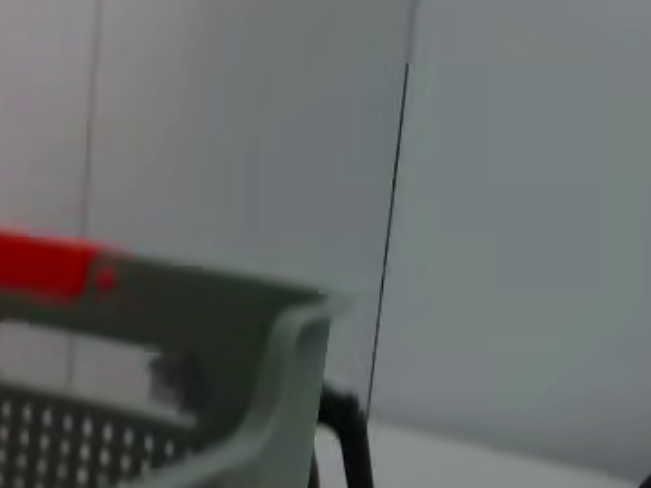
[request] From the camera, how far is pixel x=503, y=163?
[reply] 37.6 inches.
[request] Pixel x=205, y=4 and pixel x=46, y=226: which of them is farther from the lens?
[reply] Pixel x=205, y=4.
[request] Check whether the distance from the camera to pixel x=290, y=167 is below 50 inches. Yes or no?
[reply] Yes.
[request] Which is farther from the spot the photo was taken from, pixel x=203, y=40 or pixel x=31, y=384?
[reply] Pixel x=203, y=40.
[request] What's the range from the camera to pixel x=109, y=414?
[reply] 17.6 inches.
